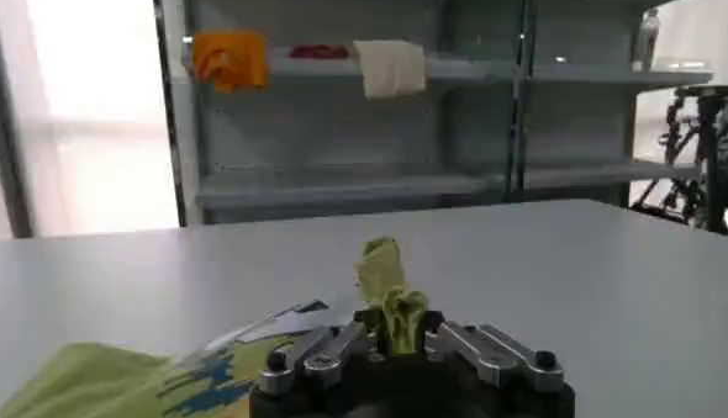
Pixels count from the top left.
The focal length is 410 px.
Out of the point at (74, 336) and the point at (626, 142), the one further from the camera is the point at (626, 142).
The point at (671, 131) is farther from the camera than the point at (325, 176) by 2 feet.
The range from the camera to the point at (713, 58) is 7 feet.
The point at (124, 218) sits 5 feet from the camera.
